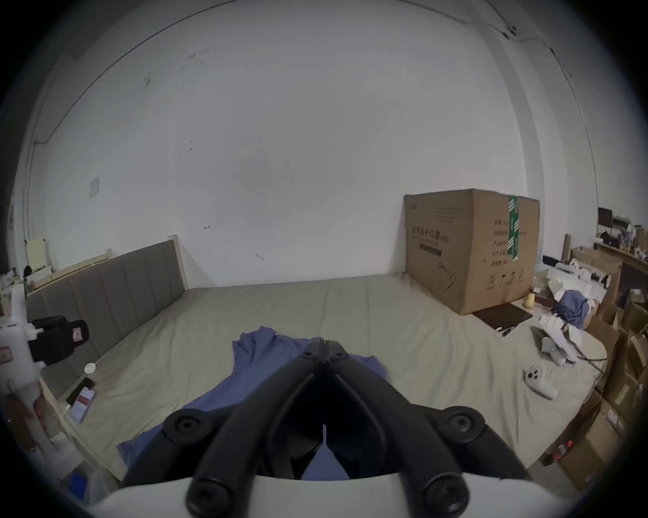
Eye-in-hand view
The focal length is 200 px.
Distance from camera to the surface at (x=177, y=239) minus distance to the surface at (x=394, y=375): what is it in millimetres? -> ~673 mm.
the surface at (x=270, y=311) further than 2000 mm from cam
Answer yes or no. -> No.
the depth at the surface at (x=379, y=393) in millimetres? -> ~62 mm.
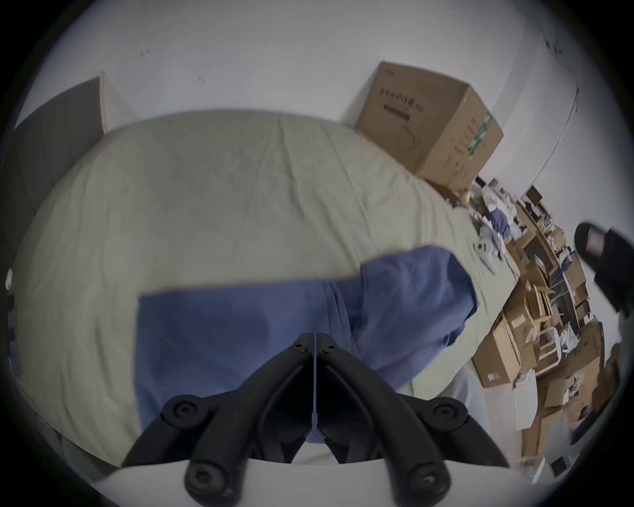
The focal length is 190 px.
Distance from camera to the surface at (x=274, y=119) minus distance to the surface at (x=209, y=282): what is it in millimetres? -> ~463 mm.
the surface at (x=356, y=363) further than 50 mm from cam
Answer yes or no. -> Yes.
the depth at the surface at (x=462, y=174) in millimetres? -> ~749 mm.
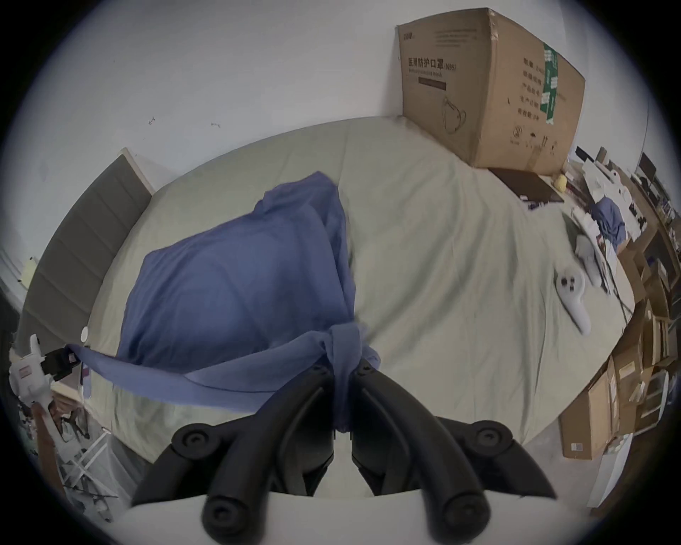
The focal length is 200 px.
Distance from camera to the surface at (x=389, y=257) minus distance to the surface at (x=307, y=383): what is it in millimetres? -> ~235 mm.
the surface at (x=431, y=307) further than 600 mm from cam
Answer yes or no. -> No.
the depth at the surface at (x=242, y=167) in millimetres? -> ~624 mm.
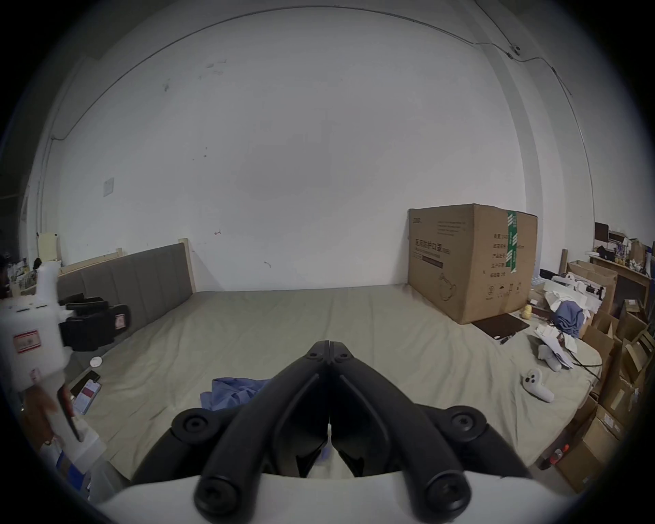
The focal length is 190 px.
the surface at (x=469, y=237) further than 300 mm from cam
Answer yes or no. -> Yes.
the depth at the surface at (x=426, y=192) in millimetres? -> ~1148 mm.
